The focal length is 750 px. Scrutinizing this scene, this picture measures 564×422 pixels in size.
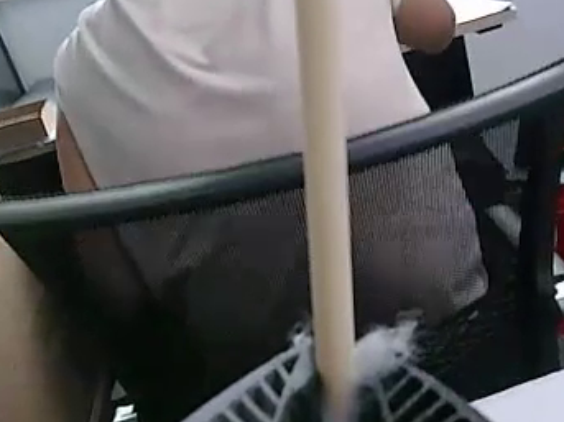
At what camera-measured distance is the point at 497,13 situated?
168.3 cm

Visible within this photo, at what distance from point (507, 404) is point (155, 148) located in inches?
17.31

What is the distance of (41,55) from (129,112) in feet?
4.954

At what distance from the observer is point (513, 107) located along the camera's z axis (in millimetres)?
574

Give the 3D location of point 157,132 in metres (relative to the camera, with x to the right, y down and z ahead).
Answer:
(-0.124, -0.079, 0.763)

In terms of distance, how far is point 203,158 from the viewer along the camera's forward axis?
0.758m

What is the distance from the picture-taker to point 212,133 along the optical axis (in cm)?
75.4

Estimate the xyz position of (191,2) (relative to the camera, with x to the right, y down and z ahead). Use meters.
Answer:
(-0.093, -0.217, 0.789)

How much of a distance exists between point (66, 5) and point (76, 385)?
3.522 ft

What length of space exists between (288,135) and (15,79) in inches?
62.23

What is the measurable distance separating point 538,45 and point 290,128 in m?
1.808

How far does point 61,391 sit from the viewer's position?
1.481 m

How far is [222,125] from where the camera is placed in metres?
0.752

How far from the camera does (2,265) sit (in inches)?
56.52

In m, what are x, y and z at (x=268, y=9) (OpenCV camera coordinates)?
(-0.013, -0.206, 0.766)

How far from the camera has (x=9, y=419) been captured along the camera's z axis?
4.131 feet

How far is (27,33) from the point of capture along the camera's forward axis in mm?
2129

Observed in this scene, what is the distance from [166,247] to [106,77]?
8.19 inches
